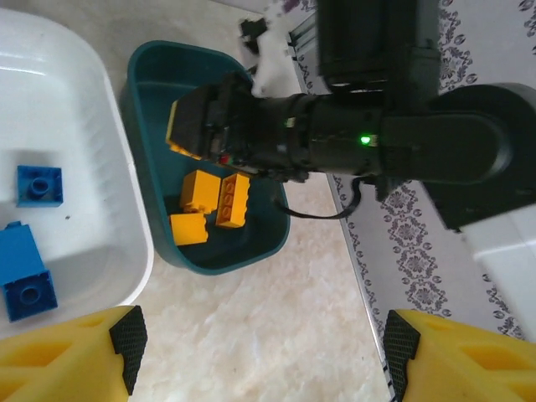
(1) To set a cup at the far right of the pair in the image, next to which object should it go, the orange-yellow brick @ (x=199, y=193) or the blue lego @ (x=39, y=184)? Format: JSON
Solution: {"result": "the orange-yellow brick"}
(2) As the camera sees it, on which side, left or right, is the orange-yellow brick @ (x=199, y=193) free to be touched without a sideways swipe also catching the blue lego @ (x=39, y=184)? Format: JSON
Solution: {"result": "right"}
